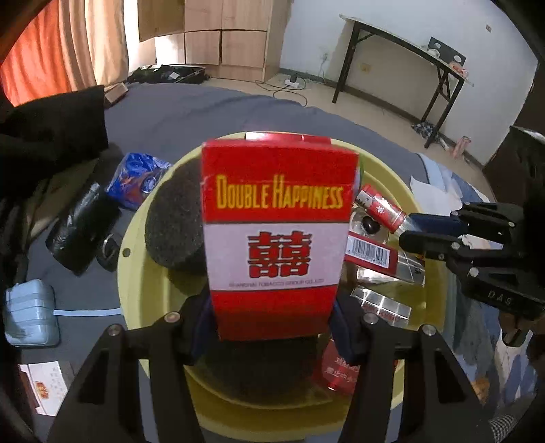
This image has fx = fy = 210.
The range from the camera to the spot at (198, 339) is 2.7in.
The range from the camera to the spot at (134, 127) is 8.9in.
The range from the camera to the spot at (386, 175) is 7.0in.
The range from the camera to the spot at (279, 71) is 60.6in.
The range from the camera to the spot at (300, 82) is 57.8in.
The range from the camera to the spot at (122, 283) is 4.0in.
